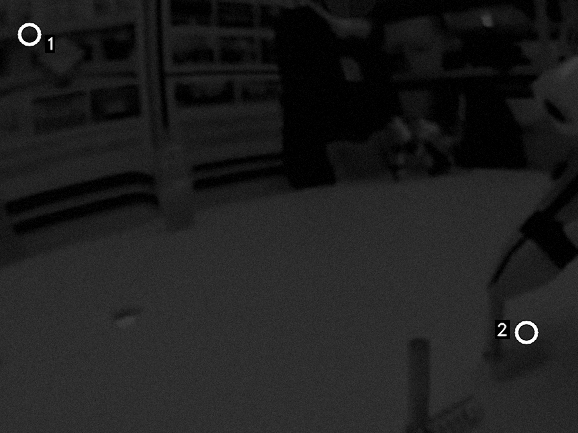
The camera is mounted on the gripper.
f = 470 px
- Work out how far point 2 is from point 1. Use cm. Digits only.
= 225
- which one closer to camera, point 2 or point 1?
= point 2
